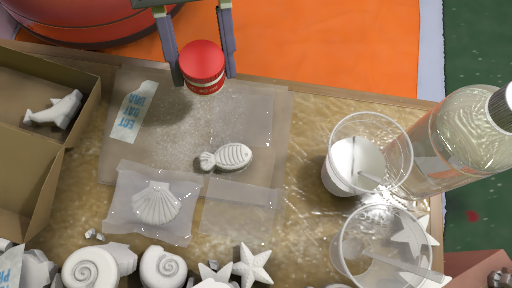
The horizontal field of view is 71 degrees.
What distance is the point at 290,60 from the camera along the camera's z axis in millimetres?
872

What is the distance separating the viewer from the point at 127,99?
1.591ft

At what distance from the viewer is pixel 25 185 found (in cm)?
42.9

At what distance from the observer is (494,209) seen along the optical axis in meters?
0.775

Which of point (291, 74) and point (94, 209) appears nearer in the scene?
point (94, 209)

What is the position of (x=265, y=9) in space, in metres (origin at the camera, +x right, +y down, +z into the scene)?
(0.024, -0.341, 0.917)

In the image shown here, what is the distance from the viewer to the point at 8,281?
0.370 meters

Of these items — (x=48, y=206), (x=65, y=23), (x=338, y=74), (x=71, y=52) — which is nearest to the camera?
(x=48, y=206)

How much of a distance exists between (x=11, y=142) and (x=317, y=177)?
1.216 ft

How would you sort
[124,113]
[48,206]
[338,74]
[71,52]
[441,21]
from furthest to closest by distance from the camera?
[441,21], [338,74], [71,52], [124,113], [48,206]

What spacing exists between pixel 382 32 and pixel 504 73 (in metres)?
0.310

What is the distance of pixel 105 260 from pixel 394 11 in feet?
2.920

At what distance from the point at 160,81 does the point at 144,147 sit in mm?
96

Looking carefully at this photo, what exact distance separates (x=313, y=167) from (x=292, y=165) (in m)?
0.027

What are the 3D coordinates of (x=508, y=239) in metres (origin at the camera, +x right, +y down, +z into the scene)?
(0.527, 0.199, 0.756)

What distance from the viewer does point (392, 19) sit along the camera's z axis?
0.923 m

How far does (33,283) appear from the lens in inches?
14.86

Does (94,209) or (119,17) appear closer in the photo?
(94,209)

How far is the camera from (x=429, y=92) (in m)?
0.862

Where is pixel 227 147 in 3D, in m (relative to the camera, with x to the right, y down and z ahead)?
(-0.036, 0.004, 0.451)

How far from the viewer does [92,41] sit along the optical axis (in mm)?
806

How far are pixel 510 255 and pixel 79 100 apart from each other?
85.3cm
